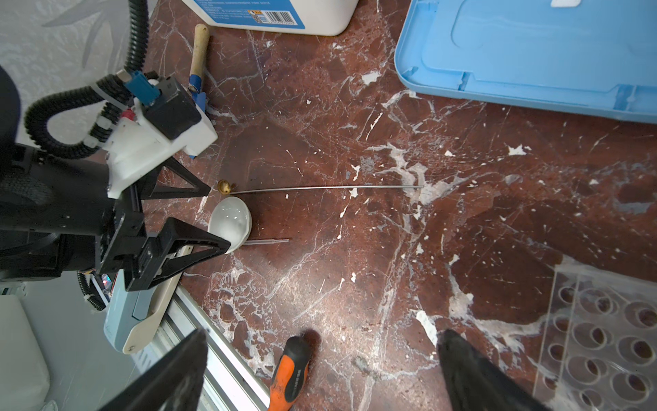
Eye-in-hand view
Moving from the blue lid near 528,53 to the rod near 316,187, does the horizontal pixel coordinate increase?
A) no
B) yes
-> A)
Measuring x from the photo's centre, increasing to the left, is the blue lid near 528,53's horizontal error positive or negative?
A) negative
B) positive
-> A)
